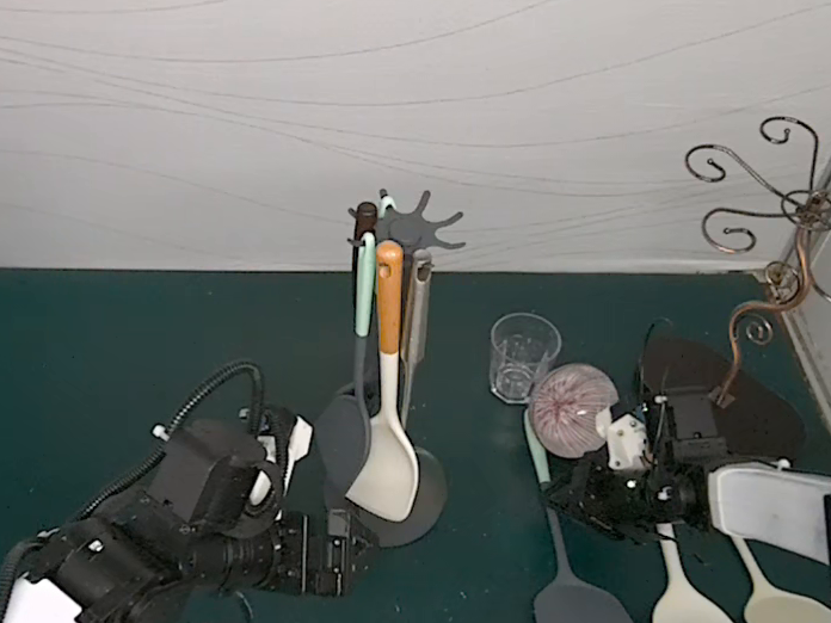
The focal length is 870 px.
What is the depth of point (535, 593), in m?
0.92
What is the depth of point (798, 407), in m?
1.08
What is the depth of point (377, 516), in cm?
91.3
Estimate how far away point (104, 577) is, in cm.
53.6
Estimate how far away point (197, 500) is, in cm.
57.4
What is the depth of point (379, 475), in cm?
89.5
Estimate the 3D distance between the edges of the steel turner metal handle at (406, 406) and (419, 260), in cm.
17.5
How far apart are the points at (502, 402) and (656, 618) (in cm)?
31.9
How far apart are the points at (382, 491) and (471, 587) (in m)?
0.15
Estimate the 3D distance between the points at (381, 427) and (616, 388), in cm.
33.4
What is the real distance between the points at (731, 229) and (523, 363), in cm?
35.0
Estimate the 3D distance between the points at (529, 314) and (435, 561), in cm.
32.9
